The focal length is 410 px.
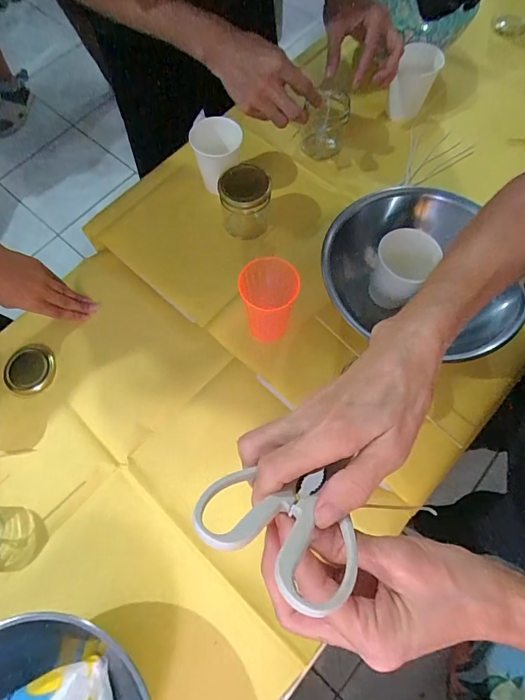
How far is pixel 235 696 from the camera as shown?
0.439 meters

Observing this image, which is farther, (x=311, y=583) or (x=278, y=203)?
(x=278, y=203)

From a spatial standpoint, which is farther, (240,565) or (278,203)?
(278,203)

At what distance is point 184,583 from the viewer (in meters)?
0.479

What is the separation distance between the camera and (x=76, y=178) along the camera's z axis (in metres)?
1.406

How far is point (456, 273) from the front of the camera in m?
0.293

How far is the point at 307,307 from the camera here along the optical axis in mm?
563

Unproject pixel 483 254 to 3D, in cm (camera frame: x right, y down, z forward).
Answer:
(15.8, -6.9, 29.9)

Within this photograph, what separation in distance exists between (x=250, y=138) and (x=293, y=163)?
0.080 m

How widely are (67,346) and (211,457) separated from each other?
269 millimetres

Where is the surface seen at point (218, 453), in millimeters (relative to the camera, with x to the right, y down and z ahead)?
(-59, 134, 533)

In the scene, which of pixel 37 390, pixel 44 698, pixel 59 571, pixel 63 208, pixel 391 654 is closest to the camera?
pixel 391 654

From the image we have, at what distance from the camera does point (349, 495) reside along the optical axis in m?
0.224

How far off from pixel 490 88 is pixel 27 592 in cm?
102.4

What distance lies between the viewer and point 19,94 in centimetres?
146.4

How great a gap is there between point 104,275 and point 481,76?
728mm

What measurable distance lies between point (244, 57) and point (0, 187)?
1.349 m

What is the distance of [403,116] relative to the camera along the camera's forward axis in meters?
0.660

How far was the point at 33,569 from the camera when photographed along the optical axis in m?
0.478

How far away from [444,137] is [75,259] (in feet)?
4.104

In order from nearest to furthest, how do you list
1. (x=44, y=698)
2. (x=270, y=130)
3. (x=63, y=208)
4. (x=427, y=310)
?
(x=427, y=310) < (x=44, y=698) < (x=270, y=130) < (x=63, y=208)

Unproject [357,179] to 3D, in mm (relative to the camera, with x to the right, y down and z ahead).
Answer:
(149, -271, 646)

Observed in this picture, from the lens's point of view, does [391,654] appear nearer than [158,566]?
Yes
